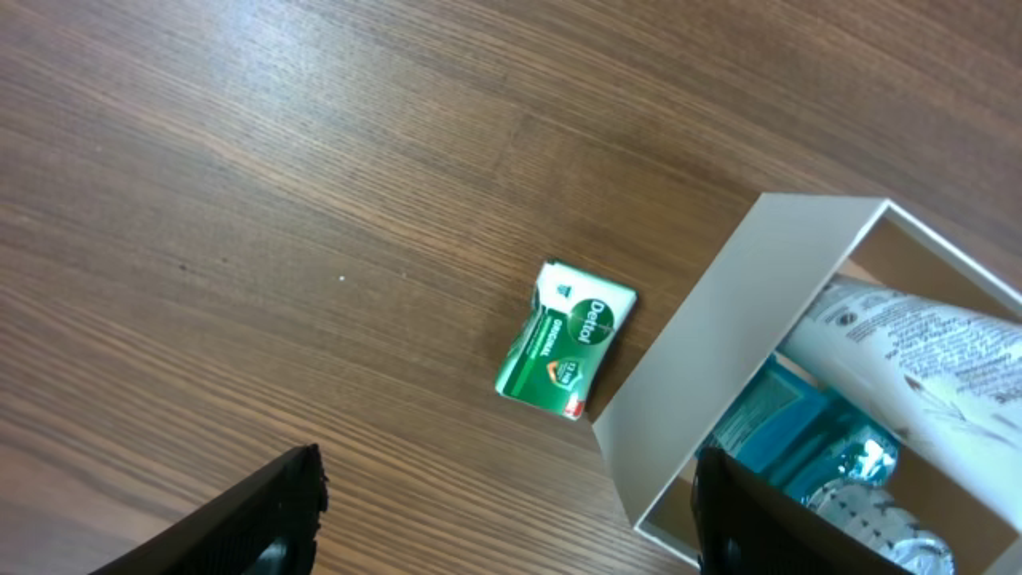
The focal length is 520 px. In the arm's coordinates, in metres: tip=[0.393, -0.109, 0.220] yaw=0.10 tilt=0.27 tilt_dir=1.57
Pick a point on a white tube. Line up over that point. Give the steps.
White tube: at (920, 358)
Going straight down, the gripper lands at: (500, 273)
Error right in the image: about 0.155 m
Error up in the image: about -0.009 m
Image right, in the arm's axes = (cos(yaw), sin(yaw)) = (cos(0.10), sin(0.10)) = (0.995, 0.100)
Image up, in the arm's axes = (-sin(yaw), cos(yaw)) = (-0.100, 0.995)
Move = error right * image right + error up * image up = 0.155 * (0.995, 0.100) + (-0.009) * (-0.100, 0.995) = (0.155, 0.007) m
Target = tip + move = (0.393, -0.109) + (0.155, 0.007) = (0.548, -0.102) m
Length of the move = sqrt(0.155^2 + 0.007^2) = 0.155 m
Lined up before moving (within 0.02 m)? 0.155 >= 0.02, so no
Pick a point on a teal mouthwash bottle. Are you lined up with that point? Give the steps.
Teal mouthwash bottle: at (800, 436)
Going straight down, the gripper lands at: (500, 273)
Error right in the image: about 0.136 m
Error up in the image: about -0.058 m
Image right, in the arm's axes = (cos(yaw), sin(yaw)) = (cos(0.10), sin(0.10)) = (0.995, 0.100)
Image up, in the arm's axes = (-sin(yaw), cos(yaw)) = (-0.100, 0.995)
Move = error right * image right + error up * image up = 0.136 * (0.995, 0.100) + (-0.058) * (-0.100, 0.995) = (0.141, -0.044) m
Target = tip + move = (0.393, -0.109) + (0.141, -0.044) = (0.534, -0.153) m
Length of the move = sqrt(0.141^2 + (-0.044)^2) = 0.148 m
Lined up (within 0.02 m)? 0.148 >= 0.02, so no
